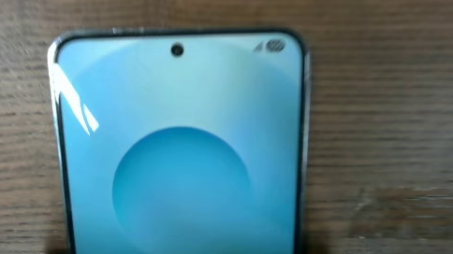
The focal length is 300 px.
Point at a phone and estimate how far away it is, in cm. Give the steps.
Pixel: (180, 102)
Edge pixels: (62, 180), (303, 180)
Apparent span = 303 - 62 = 241 px
Actual span ≈ 7.5 cm
Distance from the camera = focal length · actual span / apparent span = 300 · 7.5 / 241 = 9.3 cm
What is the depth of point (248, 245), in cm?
9.6
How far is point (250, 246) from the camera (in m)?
0.096
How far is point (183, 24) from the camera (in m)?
0.087
